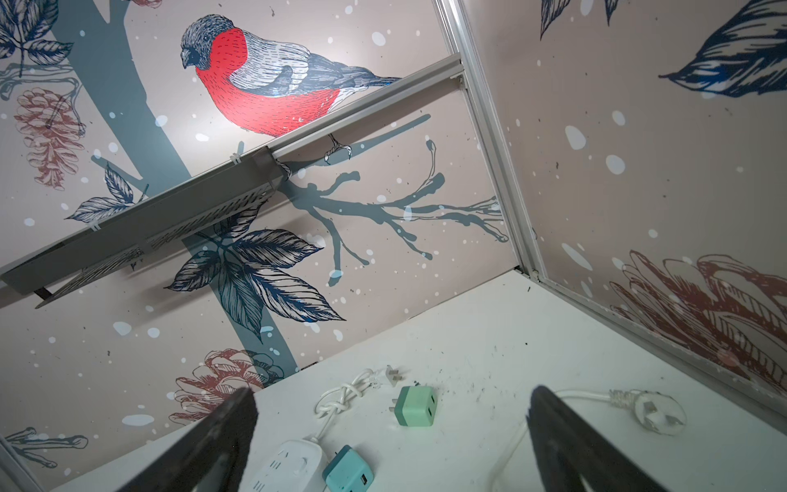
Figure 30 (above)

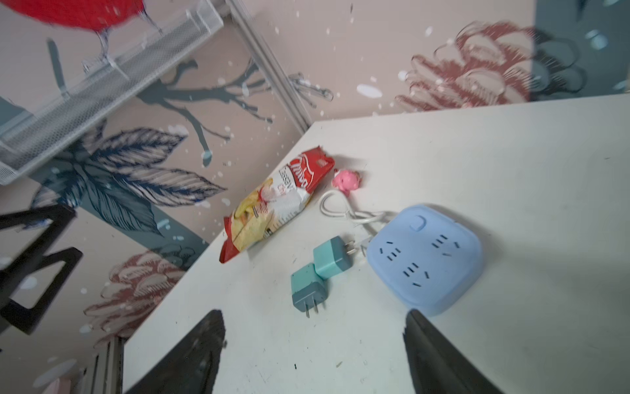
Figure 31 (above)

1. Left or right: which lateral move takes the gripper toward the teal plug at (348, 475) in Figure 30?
Left
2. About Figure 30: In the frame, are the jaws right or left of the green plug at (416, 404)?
Left
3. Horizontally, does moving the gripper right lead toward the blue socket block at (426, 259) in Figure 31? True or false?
True
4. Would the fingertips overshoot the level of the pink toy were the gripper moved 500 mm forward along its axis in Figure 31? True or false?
True
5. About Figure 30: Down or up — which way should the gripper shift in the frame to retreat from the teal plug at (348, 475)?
Up
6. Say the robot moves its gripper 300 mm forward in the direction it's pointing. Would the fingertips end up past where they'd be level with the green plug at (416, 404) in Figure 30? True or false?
True
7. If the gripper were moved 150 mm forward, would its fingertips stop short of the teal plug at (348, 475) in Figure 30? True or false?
False
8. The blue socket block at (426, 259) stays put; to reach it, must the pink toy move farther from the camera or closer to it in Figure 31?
Closer
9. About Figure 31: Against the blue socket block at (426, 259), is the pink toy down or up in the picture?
Up
